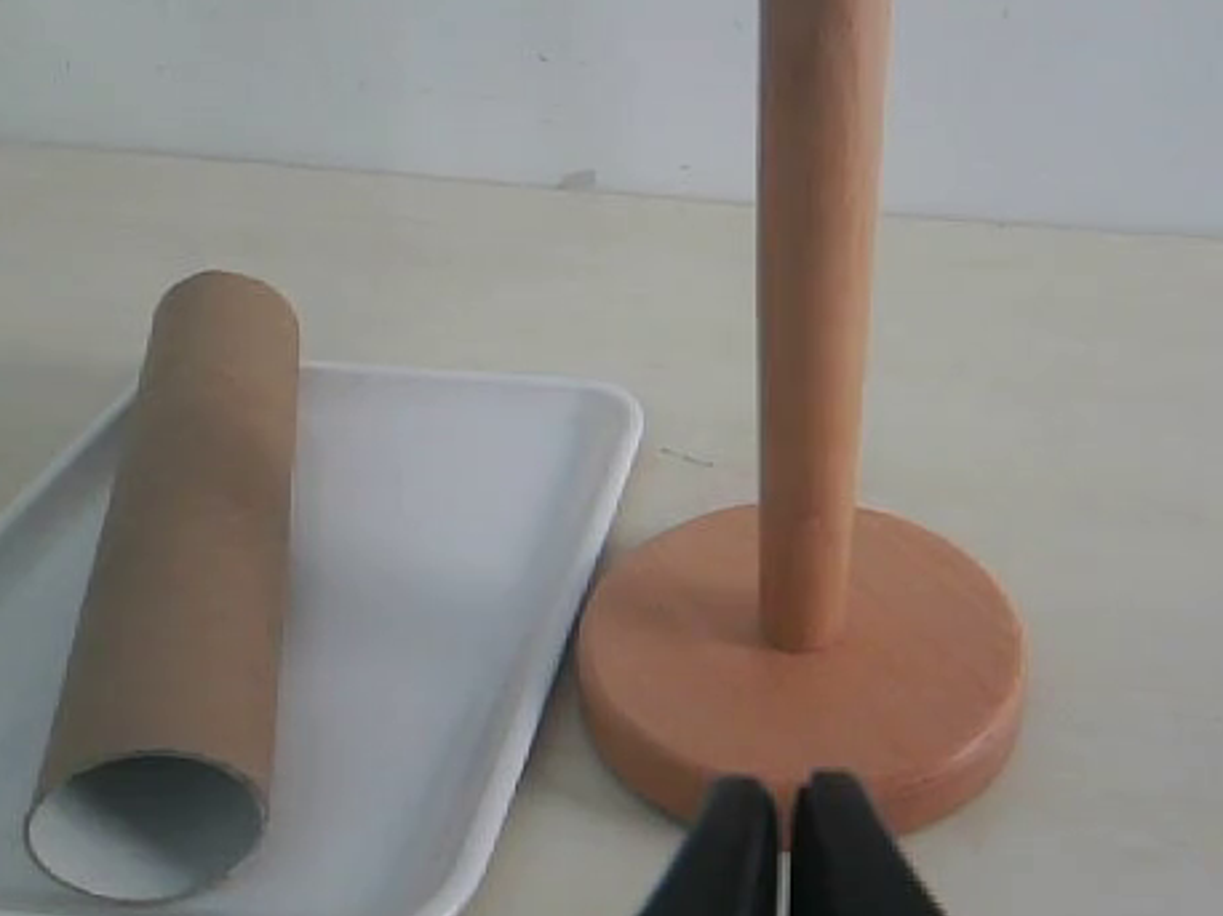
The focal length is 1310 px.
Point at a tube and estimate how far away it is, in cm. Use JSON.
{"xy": [172, 578], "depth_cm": 35.3}
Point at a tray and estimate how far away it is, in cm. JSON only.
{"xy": [455, 604], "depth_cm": 41.6}
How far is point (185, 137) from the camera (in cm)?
72.4
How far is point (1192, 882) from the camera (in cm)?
32.8
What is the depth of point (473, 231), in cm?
67.0
